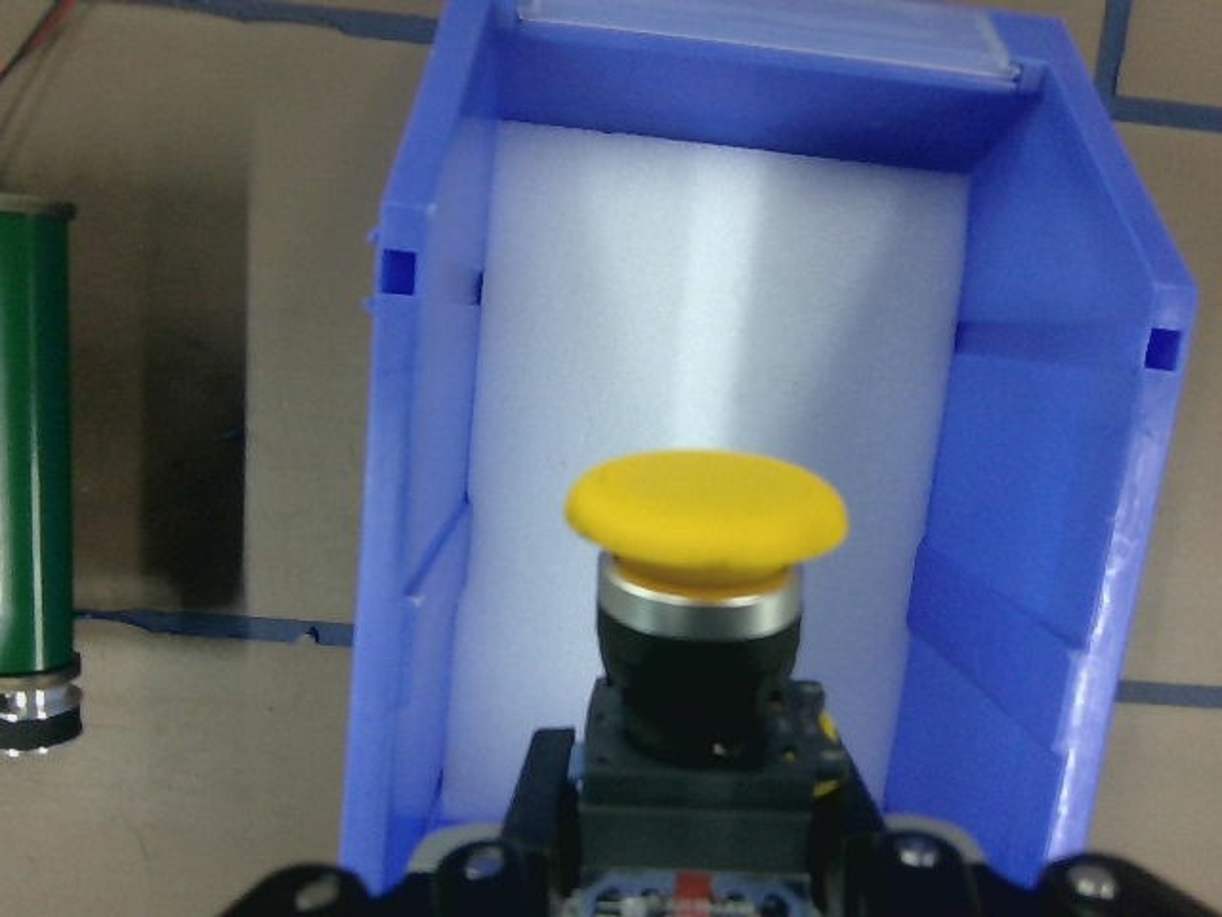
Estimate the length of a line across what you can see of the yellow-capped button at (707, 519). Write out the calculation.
Physical span ≈ 4.4 cm
Opposite edges: (569, 519), (846, 519)
Span in pixels = 846 - 569 = 277 px
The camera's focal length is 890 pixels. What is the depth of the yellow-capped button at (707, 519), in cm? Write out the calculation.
Depth = focal length * physical span / span in pixels = 890 * 4.4 / 277 = 14.1 cm
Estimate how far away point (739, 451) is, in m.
0.319
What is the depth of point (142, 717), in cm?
33.0
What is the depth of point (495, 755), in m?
0.328
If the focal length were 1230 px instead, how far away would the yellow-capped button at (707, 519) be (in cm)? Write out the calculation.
Depth = focal length * physical span / span in pixels = 1230 * 4.4 / 277 = 19.5 cm
